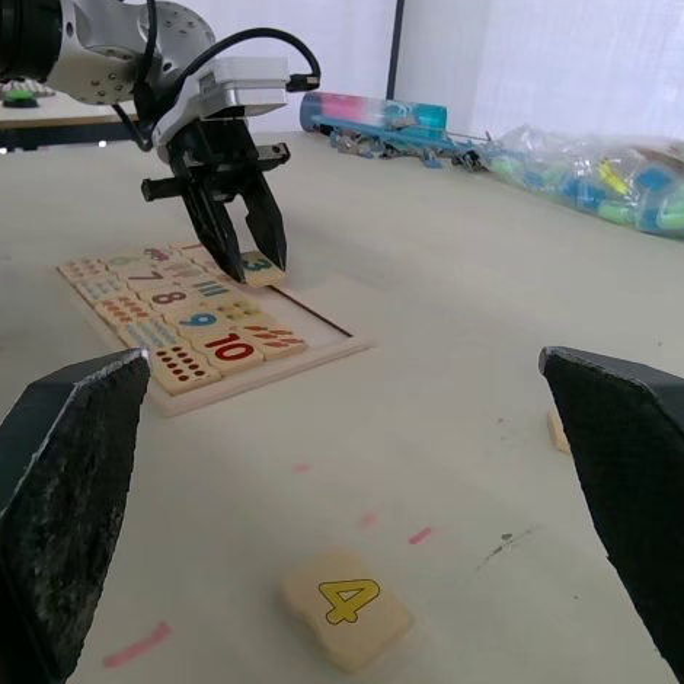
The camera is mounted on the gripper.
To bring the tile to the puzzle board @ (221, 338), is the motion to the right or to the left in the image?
left
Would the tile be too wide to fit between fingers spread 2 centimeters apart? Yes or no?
yes
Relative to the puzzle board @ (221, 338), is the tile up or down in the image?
down
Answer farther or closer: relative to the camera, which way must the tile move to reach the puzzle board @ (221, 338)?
farther
